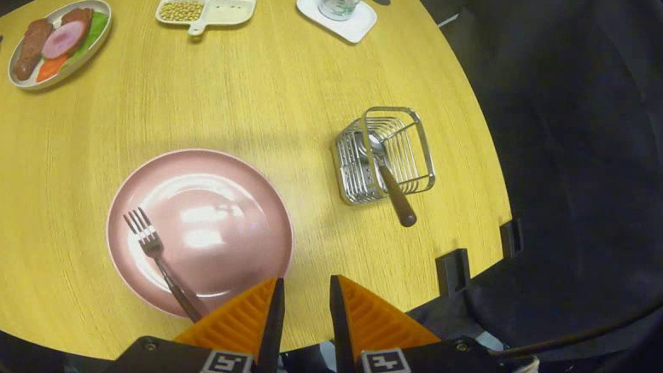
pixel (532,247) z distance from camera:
76.3 cm
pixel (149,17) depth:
27.6 cm
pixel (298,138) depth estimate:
34.4 cm
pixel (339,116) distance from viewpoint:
37.3 cm
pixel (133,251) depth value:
23.3 cm
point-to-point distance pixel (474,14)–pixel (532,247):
93.1 cm
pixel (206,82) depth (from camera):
30.7 cm
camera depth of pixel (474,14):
62.2 cm
